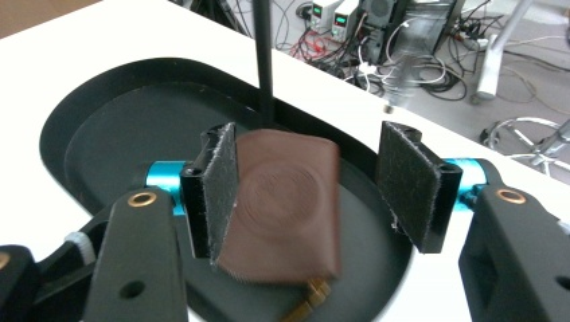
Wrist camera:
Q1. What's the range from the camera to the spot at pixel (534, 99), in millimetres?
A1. 1265 millimetres

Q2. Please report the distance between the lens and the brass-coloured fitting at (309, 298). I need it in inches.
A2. 6.7 inches

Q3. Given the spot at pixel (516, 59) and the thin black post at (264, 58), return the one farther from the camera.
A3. The spot at pixel (516, 59)

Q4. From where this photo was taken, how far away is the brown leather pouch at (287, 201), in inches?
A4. 7.2 inches

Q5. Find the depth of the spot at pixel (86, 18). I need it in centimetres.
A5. 39.2 centimetres

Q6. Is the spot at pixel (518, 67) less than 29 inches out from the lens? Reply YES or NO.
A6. NO

